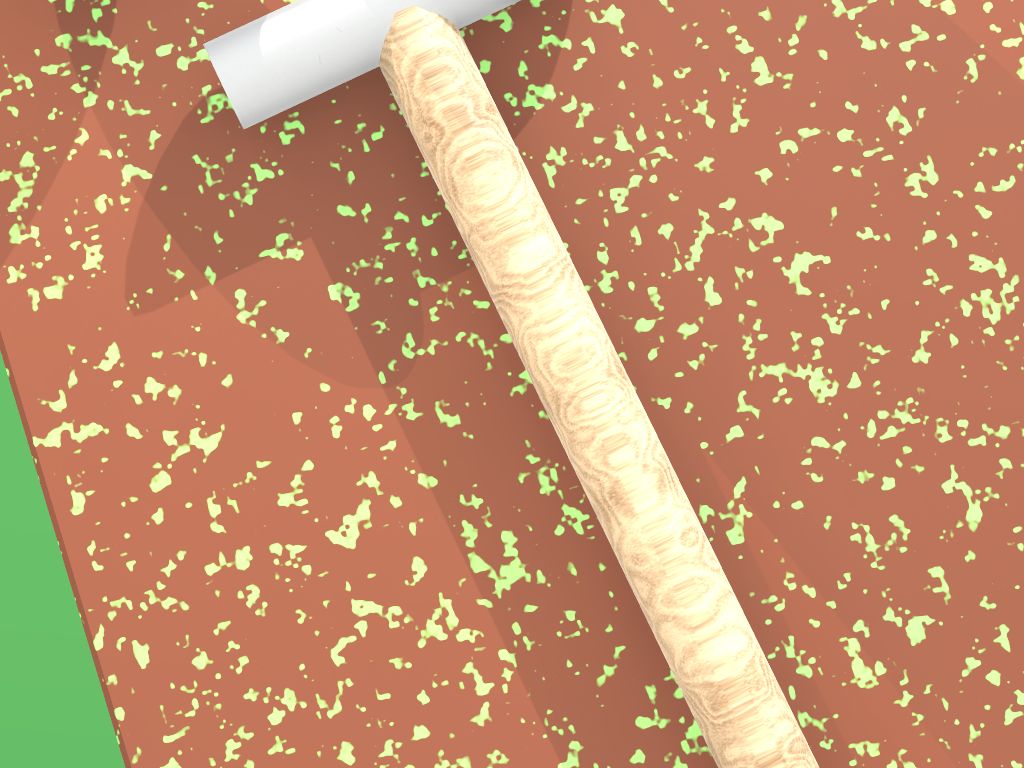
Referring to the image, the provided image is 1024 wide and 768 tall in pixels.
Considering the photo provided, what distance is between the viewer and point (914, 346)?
659mm

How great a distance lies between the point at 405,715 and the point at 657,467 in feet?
0.328

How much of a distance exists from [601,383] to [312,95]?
117mm

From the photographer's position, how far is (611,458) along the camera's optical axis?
2.066 feet

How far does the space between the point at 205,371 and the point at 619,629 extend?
0.455 feet

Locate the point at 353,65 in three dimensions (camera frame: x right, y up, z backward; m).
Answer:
(-0.045, 0.090, -0.650)

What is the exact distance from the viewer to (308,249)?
663 millimetres

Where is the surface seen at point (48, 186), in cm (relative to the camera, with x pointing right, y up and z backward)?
(-13.4, 5.7, -66.6)

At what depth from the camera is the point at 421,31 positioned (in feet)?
2.116

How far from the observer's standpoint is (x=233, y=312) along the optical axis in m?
0.661

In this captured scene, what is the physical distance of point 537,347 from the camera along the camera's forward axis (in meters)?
0.636

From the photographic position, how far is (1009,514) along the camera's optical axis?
65.3 centimetres

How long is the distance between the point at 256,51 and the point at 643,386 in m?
0.144

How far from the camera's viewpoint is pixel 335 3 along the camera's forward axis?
0.646 meters

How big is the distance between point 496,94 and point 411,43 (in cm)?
3.6

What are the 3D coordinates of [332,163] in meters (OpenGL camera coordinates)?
(-0.052, 0.064, -0.666)

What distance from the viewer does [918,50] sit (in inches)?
26.36

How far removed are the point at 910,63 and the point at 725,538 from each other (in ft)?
0.487
